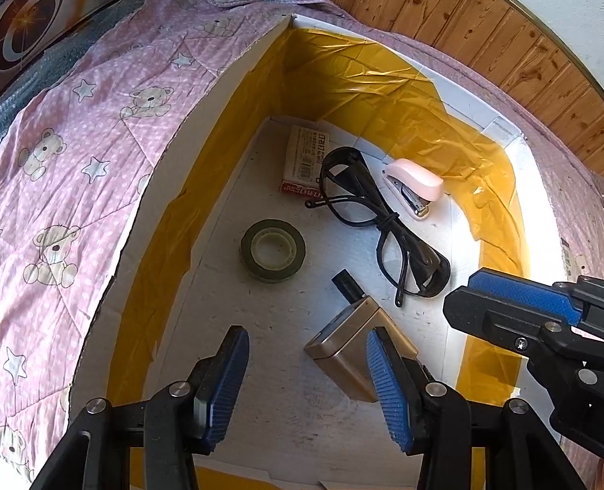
The camera sees the white foam box at [193, 134] at a depth of 11.7 cm.
In camera coordinates, the spot at [481, 191] has a depth of 23.9 cm.
The distance between the lens and the pink stapler at [414, 186] is 24.1 cm.
The gold tin at [346, 353] has a depth from the camera of 15.3 cm.
The depth of the spot at [549, 190] exceeds that of the black marker at [346, 284] by 17.6 cm.
The range from the camera to the tape roll at [273, 250] is 21.1 cm.
The pink bear-print bedspread at [68, 148] appears at a camera distance of 20.8 cm.
